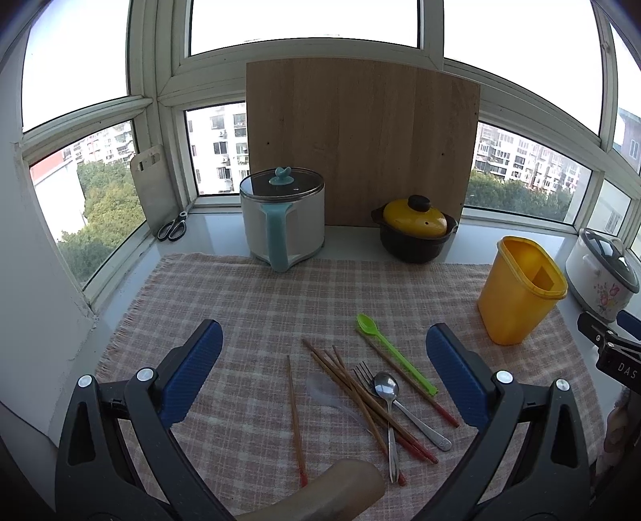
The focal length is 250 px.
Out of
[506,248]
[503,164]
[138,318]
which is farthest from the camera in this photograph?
[503,164]

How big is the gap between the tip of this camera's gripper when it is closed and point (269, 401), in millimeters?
225

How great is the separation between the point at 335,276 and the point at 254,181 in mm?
248

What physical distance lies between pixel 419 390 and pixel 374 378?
0.067 meters

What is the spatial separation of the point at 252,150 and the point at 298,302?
1.197 ft

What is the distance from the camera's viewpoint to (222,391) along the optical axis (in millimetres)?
279

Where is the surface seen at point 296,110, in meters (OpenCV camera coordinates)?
(-0.054, -0.314, 0.479)

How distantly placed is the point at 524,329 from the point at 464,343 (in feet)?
0.365

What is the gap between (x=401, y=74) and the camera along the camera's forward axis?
416 mm

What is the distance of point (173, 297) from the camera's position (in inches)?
16.13

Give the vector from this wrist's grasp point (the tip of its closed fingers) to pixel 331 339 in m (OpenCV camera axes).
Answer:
(0.016, 0.096, 0.227)

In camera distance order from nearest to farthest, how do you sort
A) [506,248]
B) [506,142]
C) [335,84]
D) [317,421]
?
[317,421]
[506,248]
[335,84]
[506,142]

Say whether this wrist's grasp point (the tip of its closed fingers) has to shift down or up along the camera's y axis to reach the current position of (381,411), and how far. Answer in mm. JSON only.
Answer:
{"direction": "down", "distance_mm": 160}

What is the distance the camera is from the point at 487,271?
1.571ft

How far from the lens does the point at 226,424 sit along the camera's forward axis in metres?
0.242

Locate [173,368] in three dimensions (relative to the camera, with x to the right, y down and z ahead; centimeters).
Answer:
(-5.3, 4.1, 7.0)

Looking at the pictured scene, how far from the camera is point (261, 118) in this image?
0.489 metres

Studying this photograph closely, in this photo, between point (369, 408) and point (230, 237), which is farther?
point (230, 237)

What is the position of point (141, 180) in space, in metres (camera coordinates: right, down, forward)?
(-0.461, -0.187, 0.491)

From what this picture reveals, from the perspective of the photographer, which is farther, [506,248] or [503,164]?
[503,164]

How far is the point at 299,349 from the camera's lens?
34.3cm

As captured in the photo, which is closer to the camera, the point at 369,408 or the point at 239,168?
the point at 369,408

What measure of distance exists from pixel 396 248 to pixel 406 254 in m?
0.025

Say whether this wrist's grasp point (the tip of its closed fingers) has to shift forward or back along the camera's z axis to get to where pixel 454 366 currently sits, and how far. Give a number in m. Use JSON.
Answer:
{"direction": "back", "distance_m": 0.051}

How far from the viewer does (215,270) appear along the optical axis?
1.567ft

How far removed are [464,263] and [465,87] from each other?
42.3 centimetres

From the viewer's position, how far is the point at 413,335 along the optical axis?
0.361 metres
